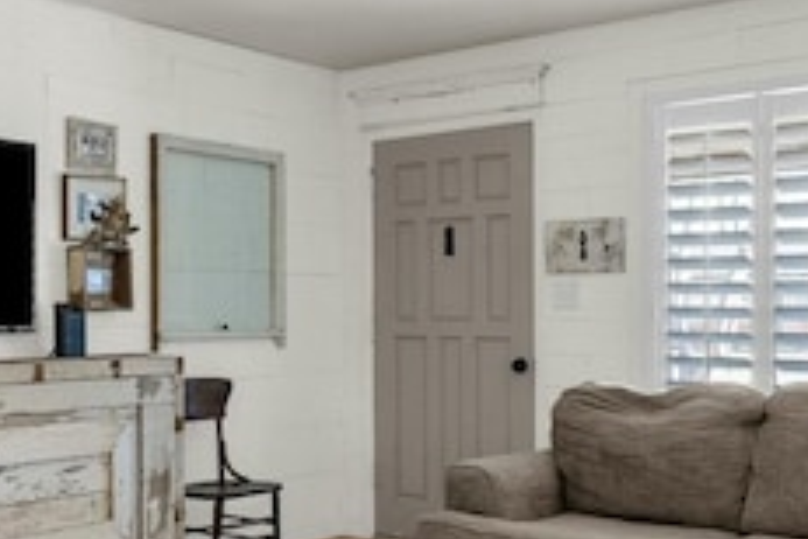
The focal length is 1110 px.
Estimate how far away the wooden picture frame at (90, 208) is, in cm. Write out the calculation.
Edge pixels: (72, 173), (72, 241)
Physical size ≈ 29.6 cm
Size in the image = 241 - 173 = 68 px
Depth = focal length × physical size / size in the image = 1110 × 29.6 / 68 = 483.2 cm
